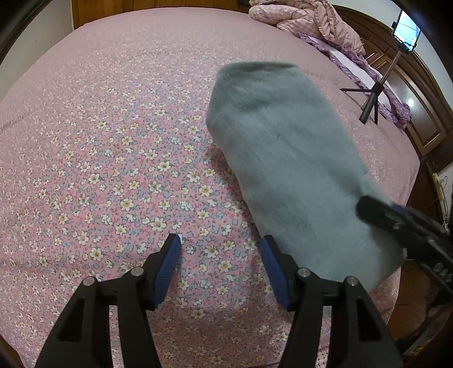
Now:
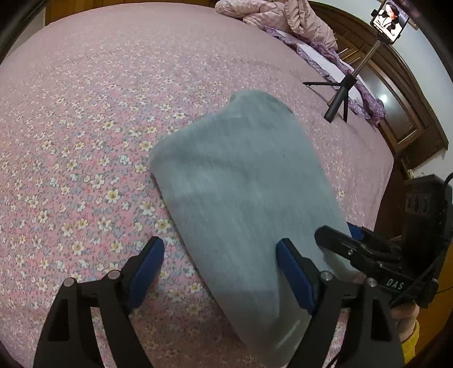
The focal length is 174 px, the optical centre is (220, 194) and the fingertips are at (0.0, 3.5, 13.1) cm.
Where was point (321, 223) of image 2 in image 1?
[363, 193]
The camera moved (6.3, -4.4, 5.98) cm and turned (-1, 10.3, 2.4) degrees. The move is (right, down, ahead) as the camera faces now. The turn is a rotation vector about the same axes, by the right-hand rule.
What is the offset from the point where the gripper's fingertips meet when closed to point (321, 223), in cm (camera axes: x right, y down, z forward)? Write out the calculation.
Match in image 1: (363, 193)
Lens distortion: too large to triangulate
Depth by eye ≈ 14.7 cm
Right of the camera ≈ 9.8 cm
Down from the camera ≈ 2.8 cm
From the fingertips = (right, down, depth) − fingertips = (9.8, 2.8, 14.7) − (0.0, 3.5, 13.1) = (9.8, -0.7, 1.6) cm
If I closed now, would that point be between the fingertips? no
